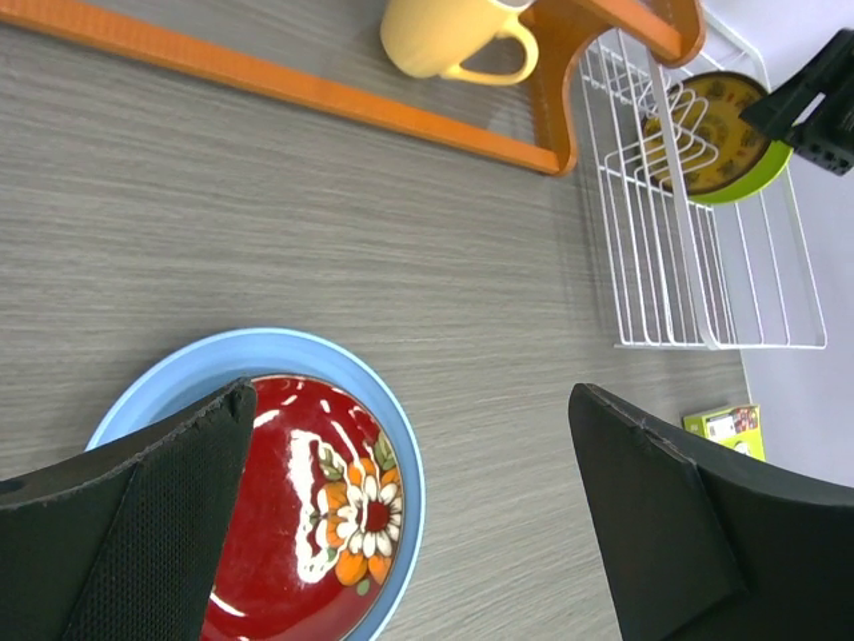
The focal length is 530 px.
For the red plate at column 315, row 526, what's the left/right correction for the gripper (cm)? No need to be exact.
left: 6 cm
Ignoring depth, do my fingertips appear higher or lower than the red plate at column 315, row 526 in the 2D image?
higher
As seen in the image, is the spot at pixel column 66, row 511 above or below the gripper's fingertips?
below
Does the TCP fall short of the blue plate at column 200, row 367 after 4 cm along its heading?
yes
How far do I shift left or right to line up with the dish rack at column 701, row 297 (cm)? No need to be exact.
right: 25 cm
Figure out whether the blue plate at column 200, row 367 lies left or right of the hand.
left
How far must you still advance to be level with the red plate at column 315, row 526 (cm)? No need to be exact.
about 2 cm
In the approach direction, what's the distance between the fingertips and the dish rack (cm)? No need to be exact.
about 23 cm
